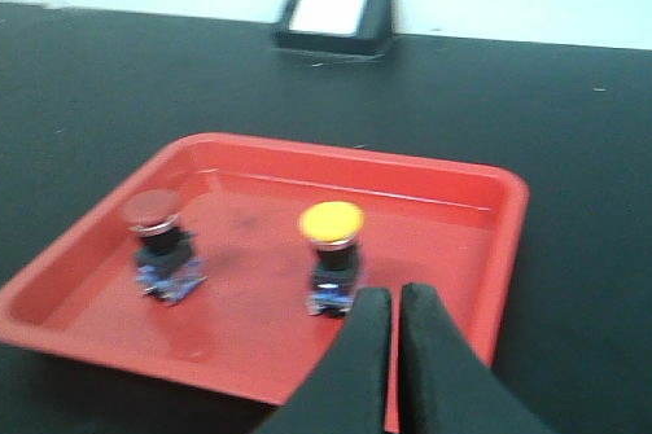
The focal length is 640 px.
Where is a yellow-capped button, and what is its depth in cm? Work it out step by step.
Location: (333, 220)
Edges: (298, 222), (363, 222)
Size in pixels = 363 − 298 = 65 px
Actual size ≈ 4.2 cm
Distance from the camera = focal length × actual size ÷ size in pixels = 640 × 4.2 ÷ 65 = 41.4 cm
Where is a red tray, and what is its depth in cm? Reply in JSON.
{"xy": [442, 226], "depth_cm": 52.8}
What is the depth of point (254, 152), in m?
0.59
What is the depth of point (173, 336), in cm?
43.8
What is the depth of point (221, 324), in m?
0.45
